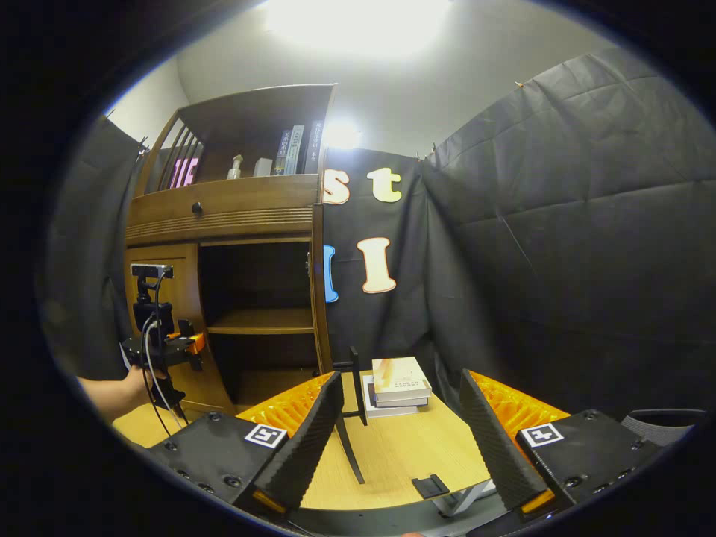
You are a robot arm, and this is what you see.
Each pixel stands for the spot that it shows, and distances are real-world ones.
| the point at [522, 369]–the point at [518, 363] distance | 2.8 cm |
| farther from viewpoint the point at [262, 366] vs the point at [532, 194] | The point at [262, 366] |
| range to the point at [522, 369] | 56.4 cm |
